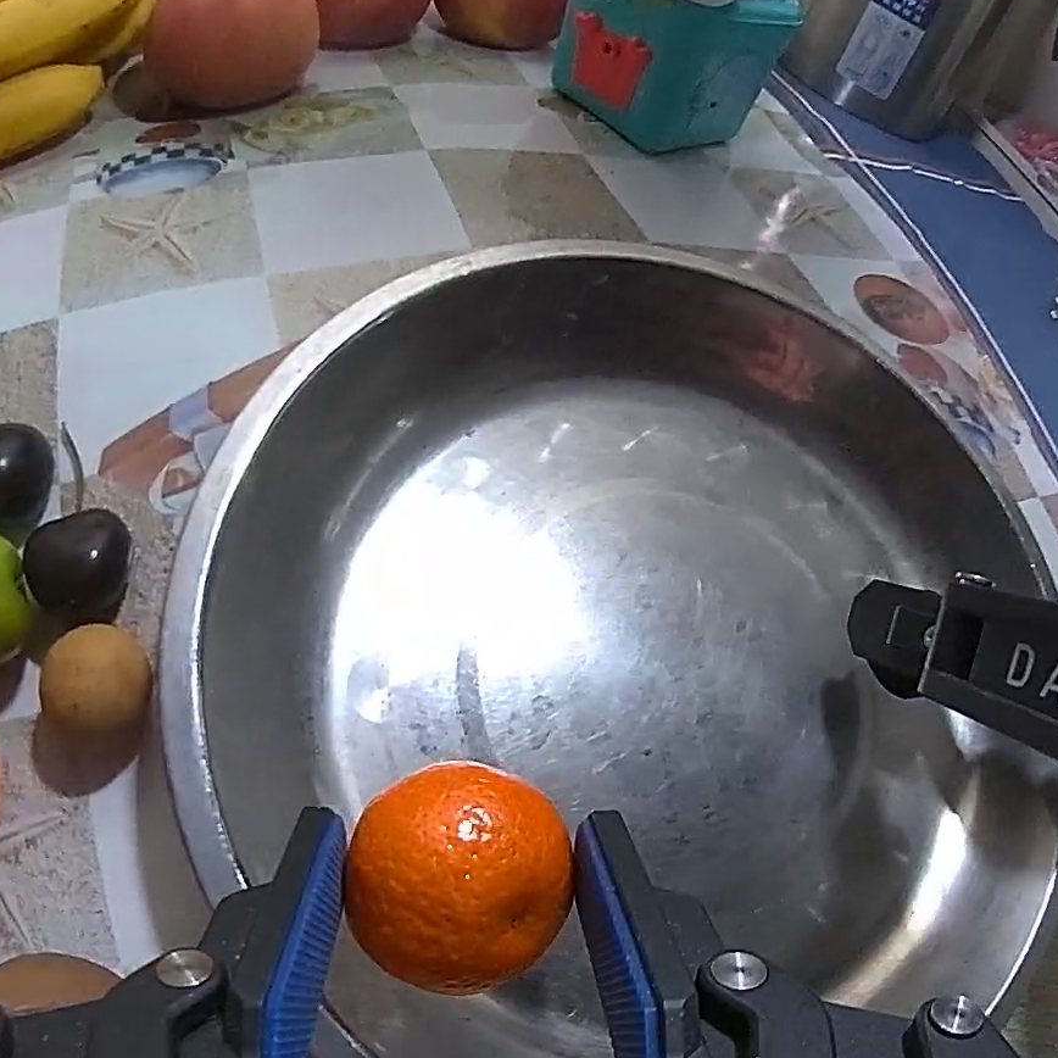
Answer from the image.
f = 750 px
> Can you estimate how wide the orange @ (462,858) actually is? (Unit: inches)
about 1.4in
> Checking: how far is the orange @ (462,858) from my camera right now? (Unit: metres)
about 0.107m
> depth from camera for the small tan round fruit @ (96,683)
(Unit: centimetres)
about 14.2cm
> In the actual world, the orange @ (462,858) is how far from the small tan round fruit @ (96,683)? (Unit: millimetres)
about 85mm
